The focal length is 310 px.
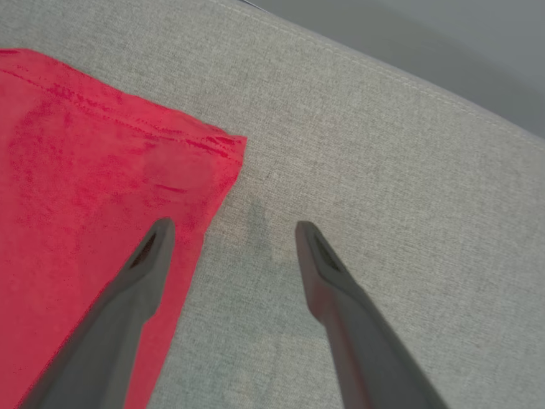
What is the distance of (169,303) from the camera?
0.509 feet

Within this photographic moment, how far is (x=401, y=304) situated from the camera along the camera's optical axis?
0.191m

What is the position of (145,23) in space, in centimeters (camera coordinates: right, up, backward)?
(-7.0, 10.1, -15.8)

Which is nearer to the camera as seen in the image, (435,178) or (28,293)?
(28,293)

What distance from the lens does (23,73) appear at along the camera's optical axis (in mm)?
132

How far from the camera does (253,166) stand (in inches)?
6.61

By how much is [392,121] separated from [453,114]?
41 mm

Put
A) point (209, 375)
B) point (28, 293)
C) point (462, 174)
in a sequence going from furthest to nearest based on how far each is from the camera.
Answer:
1. point (462, 174)
2. point (209, 375)
3. point (28, 293)

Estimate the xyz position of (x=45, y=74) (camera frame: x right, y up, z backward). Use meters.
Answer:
(-0.114, 0.066, -0.135)

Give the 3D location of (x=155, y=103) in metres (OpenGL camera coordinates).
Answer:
(-0.063, 0.054, -0.156)

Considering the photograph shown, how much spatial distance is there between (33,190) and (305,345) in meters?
0.165

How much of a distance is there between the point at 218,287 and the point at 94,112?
0.112 metres

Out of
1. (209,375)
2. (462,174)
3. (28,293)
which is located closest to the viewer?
(28,293)

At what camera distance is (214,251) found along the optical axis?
0.534 ft

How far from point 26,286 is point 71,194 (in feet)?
0.163

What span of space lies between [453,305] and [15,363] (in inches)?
9.44

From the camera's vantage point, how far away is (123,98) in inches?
5.81

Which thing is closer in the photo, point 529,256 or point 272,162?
point 272,162

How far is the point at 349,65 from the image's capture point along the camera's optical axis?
185 mm

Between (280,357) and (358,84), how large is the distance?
0.161m

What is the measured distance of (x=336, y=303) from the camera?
0.079 metres

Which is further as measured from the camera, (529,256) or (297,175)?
(529,256)

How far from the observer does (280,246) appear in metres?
0.172
